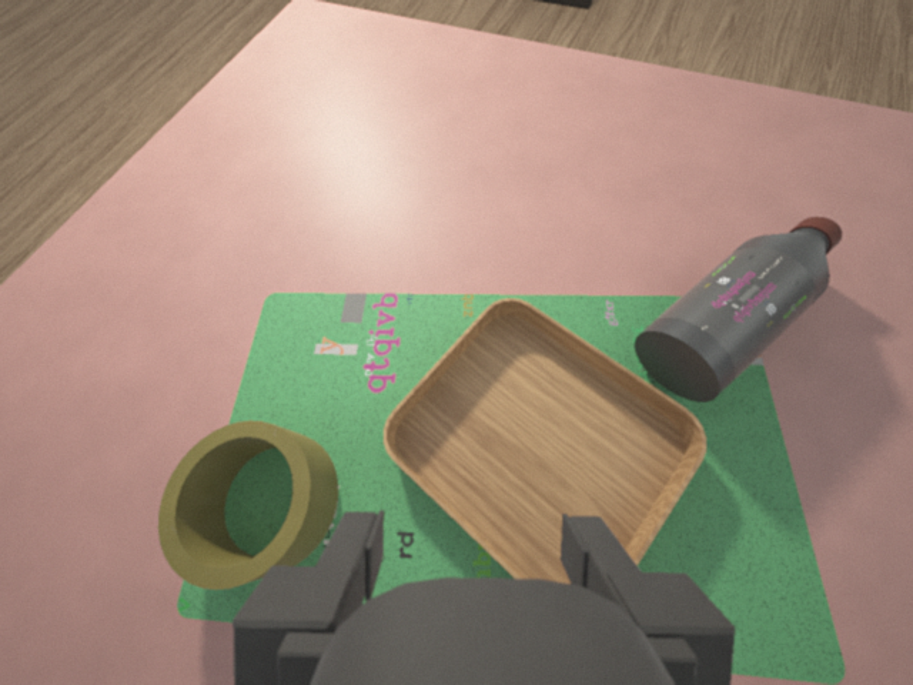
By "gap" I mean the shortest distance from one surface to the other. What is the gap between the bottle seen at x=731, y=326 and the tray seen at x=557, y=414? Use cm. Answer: 1.5 cm
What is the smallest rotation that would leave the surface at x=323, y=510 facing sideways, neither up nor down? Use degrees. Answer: 0 deg
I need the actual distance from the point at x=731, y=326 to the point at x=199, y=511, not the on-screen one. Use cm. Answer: 37.0 cm
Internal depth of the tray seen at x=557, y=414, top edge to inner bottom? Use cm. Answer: 2.5 cm
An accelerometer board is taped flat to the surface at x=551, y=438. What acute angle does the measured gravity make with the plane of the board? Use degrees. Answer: 90 deg
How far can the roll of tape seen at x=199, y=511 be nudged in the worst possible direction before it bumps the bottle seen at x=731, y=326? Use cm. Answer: 24.2 cm
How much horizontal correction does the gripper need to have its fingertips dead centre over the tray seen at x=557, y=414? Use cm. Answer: 6.8 cm
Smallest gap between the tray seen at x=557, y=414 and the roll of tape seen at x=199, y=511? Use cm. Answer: 4.6 cm
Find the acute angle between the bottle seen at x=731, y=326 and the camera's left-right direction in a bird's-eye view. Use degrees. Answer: 39 deg
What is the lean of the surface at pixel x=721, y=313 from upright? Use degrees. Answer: 79 deg
